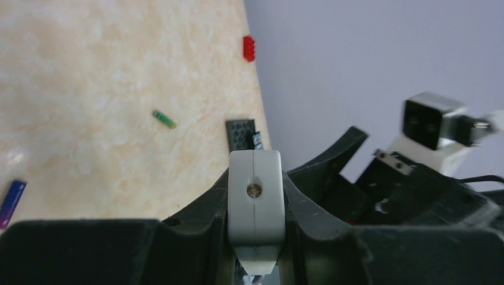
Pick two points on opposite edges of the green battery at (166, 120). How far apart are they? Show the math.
Physical size ~ 4.3 cm
Edge pixels: (153, 111), (175, 127)
Size in pixels = sqrt((175 - 153)**2 + (127 - 111)**2) = 27 px
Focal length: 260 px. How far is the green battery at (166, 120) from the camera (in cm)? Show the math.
Distance from the camera = focal length * physical size / size in pixels = 260 * 4.3 / 27 = 41.4 cm
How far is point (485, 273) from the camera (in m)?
0.03
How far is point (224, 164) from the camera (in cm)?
55.9
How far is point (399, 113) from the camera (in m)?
0.70
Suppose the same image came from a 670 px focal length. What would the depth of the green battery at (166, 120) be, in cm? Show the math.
Distance from the camera = focal length * physical size / size in pixels = 670 * 4.3 / 27 = 106.7 cm
